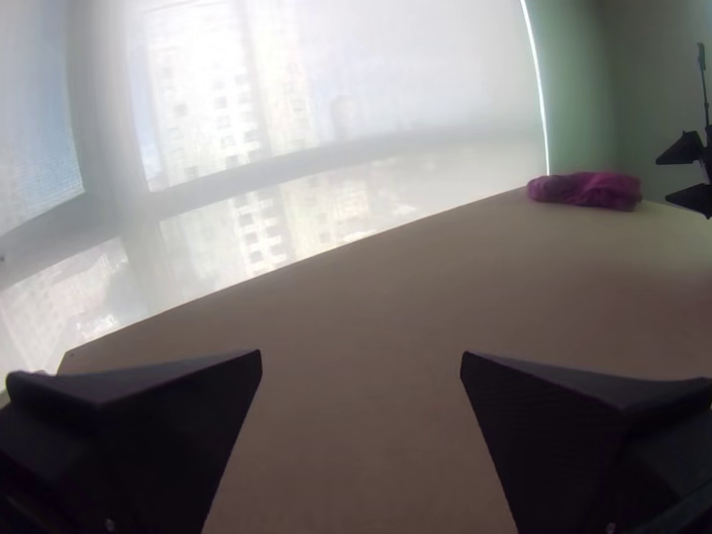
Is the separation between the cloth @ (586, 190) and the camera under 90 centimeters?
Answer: yes
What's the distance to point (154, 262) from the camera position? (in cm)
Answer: 62.6 centimeters
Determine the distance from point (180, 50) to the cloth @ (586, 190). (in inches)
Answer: 35.6 inches
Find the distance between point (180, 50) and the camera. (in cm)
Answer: 51.7 centimeters
